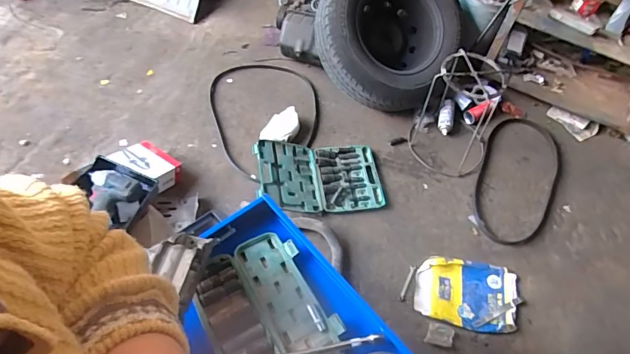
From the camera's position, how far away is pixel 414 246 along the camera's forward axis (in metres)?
1.613

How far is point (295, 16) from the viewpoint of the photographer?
2.083m

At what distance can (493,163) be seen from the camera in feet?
6.072

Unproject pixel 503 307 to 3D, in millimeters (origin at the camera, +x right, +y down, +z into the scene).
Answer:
(647, 448, 1482)

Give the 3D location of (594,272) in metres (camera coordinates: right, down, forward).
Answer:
(1.017, 0.346, 1.571)

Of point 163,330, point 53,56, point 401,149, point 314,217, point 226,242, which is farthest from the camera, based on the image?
point 53,56

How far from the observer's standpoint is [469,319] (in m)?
1.460

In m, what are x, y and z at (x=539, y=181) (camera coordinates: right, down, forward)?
(0.934, 0.017, 1.794)

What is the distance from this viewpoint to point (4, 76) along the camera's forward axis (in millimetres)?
1988

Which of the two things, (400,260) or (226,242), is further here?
(400,260)

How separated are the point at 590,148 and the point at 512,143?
0.334 m

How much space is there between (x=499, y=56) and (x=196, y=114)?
56.42 inches

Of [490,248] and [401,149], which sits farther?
[401,149]

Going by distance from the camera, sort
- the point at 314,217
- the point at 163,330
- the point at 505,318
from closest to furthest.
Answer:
the point at 163,330 → the point at 505,318 → the point at 314,217

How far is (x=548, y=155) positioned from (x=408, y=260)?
84.7 centimetres

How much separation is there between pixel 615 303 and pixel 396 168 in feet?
2.964

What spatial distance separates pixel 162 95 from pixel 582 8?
1884mm

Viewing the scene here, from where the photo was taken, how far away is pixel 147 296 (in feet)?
1.043

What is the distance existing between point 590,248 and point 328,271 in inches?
49.53

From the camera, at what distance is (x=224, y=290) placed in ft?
2.682

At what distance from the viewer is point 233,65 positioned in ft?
6.904

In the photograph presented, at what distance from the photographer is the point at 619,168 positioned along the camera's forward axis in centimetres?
183.9

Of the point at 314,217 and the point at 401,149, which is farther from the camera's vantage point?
the point at 401,149
